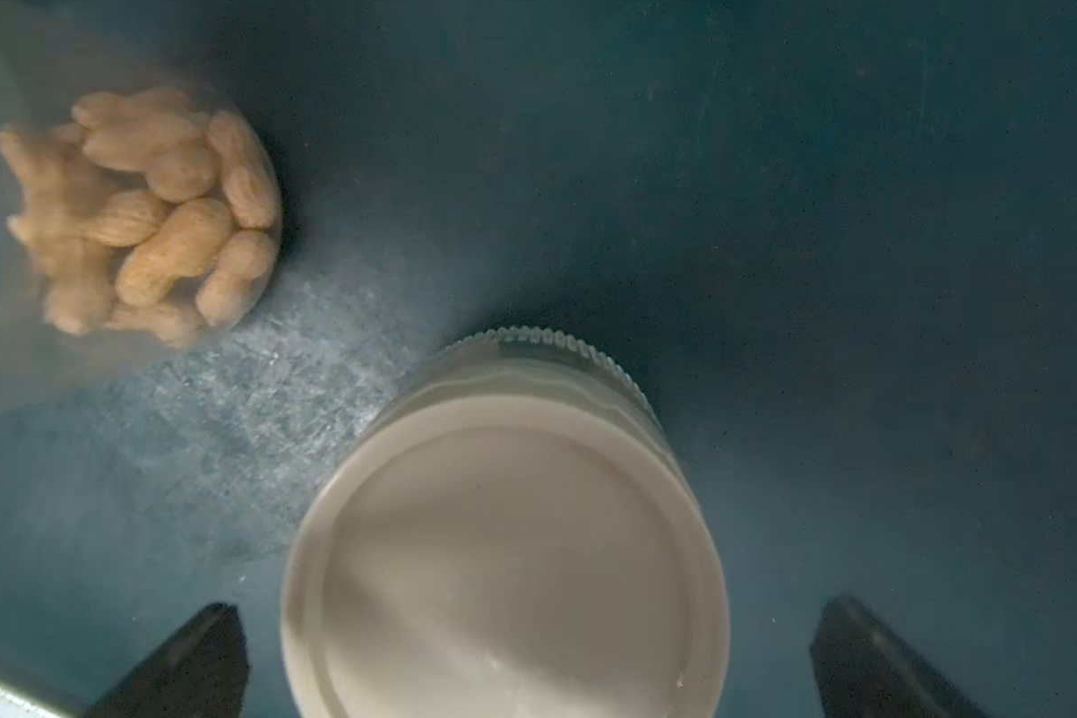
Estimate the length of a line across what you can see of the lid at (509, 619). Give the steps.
Physical size: about 7.6 cm
Edges: (284, 619), (726, 619)
Apparent size = 726 - 284 = 442 px
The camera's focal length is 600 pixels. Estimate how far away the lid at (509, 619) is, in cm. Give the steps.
Distance from the camera = focal length * physical size / apparent size = 600 * 7.6 / 442 = 10.3 cm
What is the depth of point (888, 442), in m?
0.180
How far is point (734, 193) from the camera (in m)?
0.176
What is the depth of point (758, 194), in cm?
17.6
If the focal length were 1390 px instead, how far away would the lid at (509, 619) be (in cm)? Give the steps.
Distance from the camera = focal length * physical size / apparent size = 1390 * 7.6 / 442 = 23.9 cm
